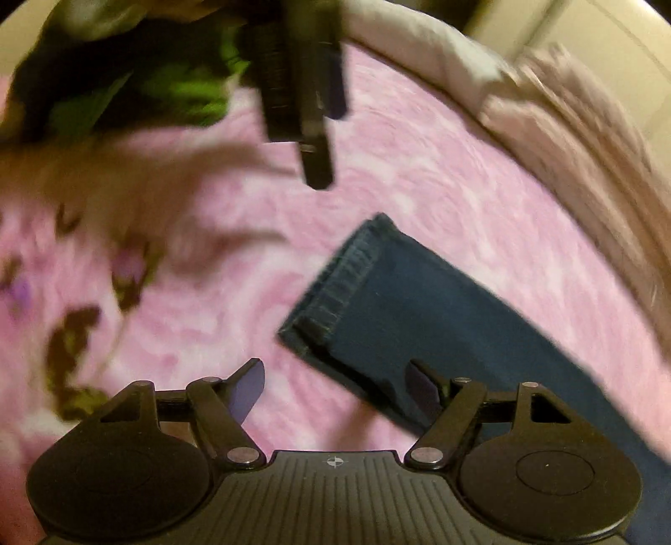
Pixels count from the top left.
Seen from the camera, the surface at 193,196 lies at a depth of 181mm.
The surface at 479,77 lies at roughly 412mm from the camera.
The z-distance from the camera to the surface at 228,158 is 208mm.
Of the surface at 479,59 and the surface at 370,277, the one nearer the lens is the surface at 370,277.
